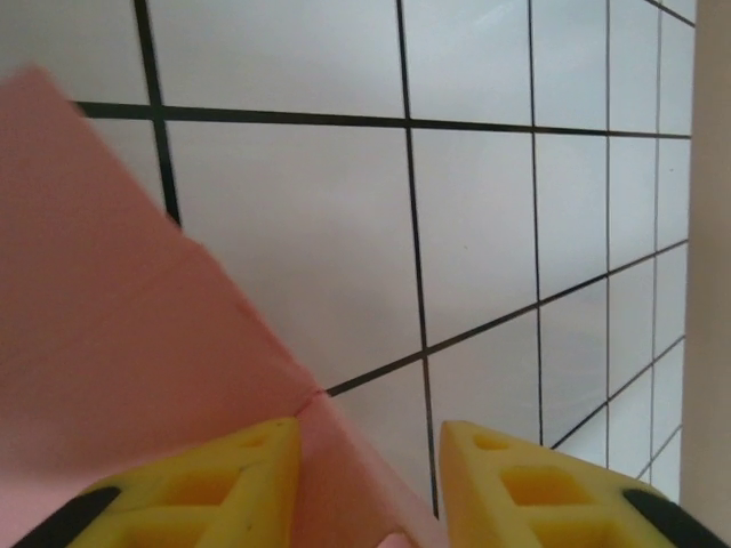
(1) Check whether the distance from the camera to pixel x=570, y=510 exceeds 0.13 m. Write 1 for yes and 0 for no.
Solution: 0
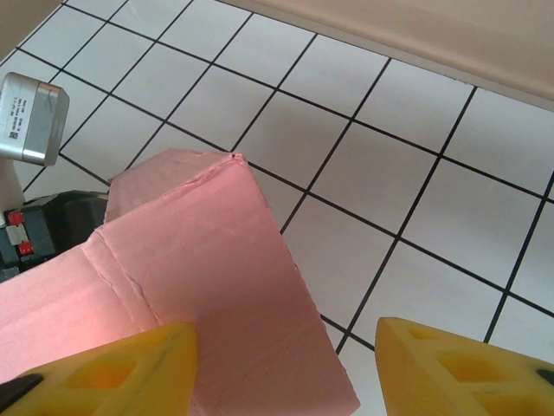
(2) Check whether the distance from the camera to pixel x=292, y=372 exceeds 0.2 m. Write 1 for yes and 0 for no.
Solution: 0
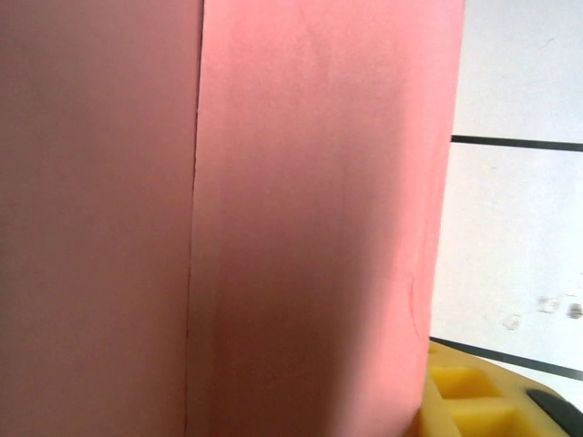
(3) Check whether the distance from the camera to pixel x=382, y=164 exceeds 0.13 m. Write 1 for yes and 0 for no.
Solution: 0
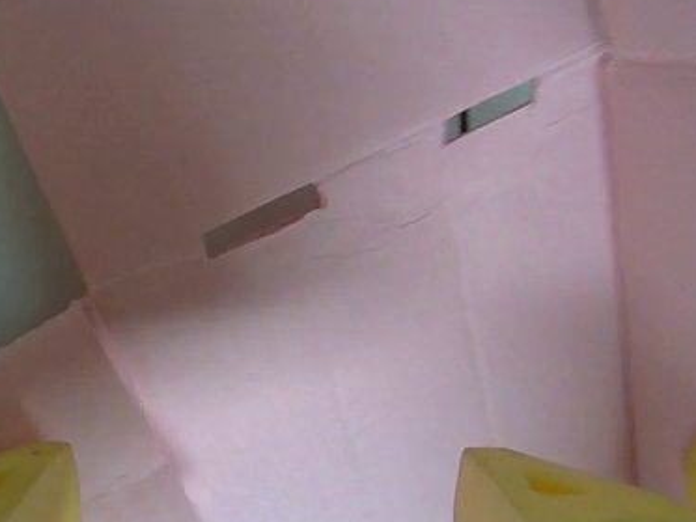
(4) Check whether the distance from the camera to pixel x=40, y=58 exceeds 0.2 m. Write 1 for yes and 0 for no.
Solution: 0
